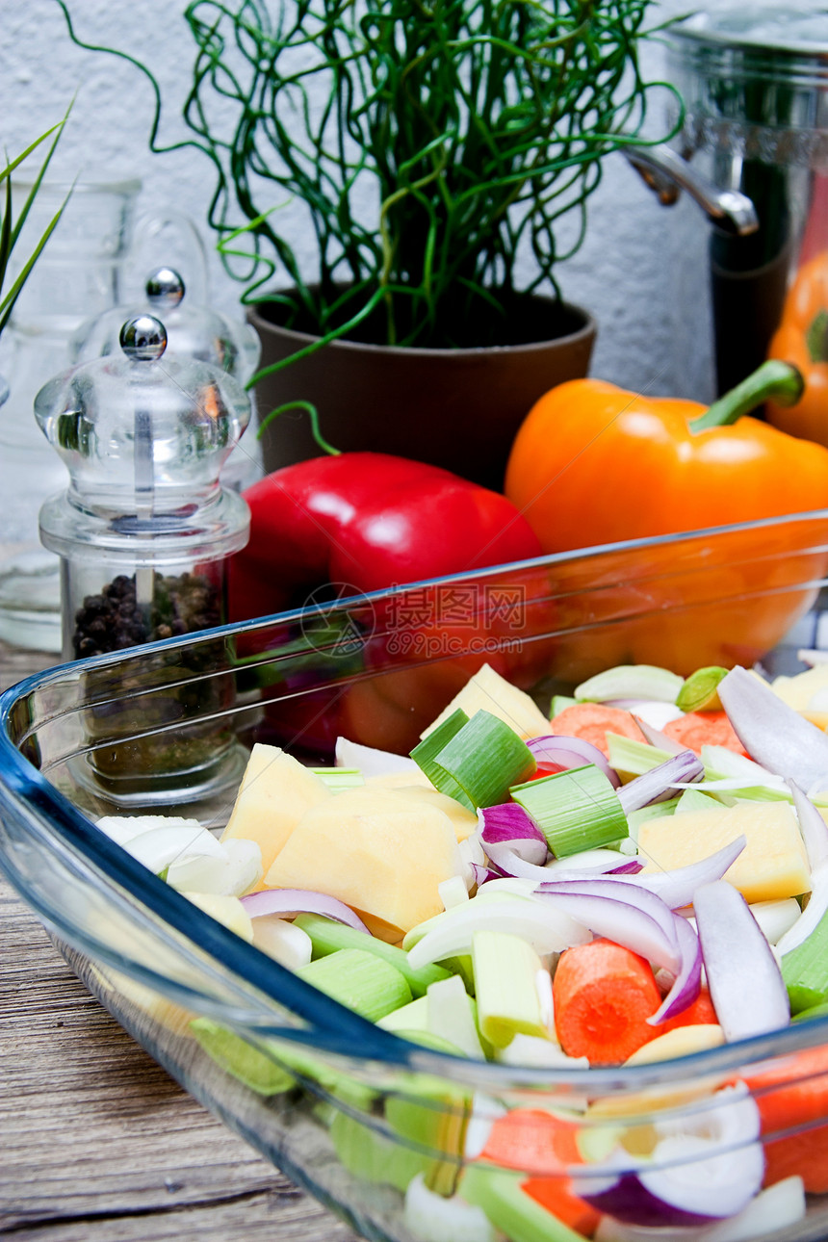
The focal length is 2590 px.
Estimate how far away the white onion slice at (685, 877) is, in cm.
56.6
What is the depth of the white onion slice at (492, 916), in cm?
55.6
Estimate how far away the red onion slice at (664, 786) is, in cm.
60.5
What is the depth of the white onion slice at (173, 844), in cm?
56.8
